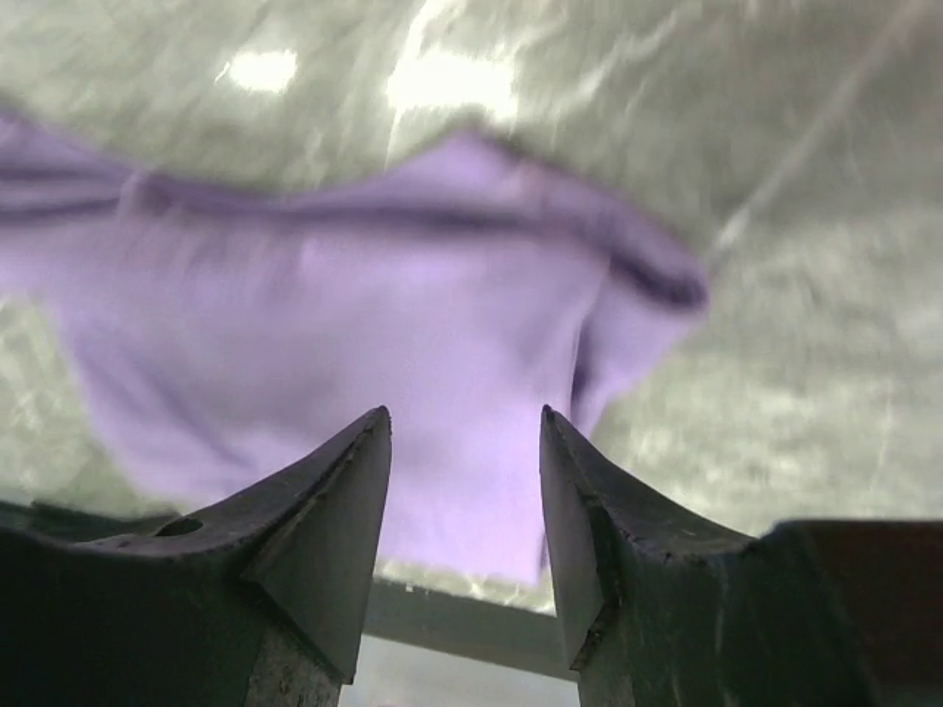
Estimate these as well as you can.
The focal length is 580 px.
(1) How far apart are the fingertips and the smooth lavender cloth seen at (466,287) (millimetres)?
Solution: 48
